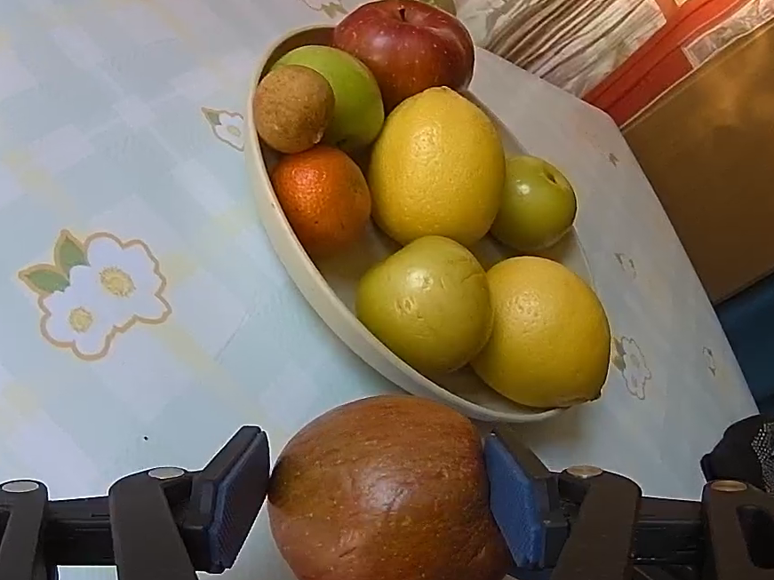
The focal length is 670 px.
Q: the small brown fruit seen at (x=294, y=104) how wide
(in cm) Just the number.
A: 2.5
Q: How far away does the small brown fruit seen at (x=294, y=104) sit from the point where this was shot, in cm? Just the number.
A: 20.2
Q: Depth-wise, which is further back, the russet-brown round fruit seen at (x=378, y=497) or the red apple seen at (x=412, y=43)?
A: red apple
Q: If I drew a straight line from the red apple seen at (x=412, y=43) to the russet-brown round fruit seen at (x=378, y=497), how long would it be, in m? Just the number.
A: 0.188
